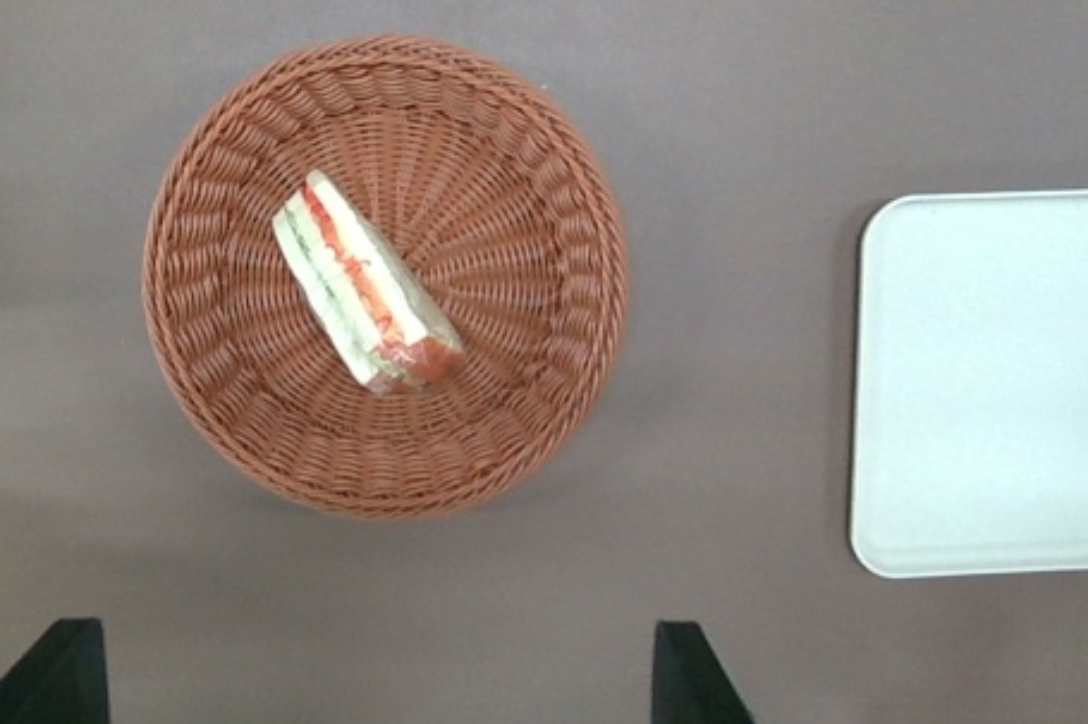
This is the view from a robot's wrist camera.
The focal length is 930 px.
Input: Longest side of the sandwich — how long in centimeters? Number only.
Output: 13.1
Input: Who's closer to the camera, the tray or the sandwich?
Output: sandwich
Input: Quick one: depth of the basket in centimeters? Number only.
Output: 59.6
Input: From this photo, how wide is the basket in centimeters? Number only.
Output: 29.1
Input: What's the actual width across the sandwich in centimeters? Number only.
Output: 5.6
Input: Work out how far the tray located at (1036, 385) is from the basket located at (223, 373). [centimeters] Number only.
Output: 55.0
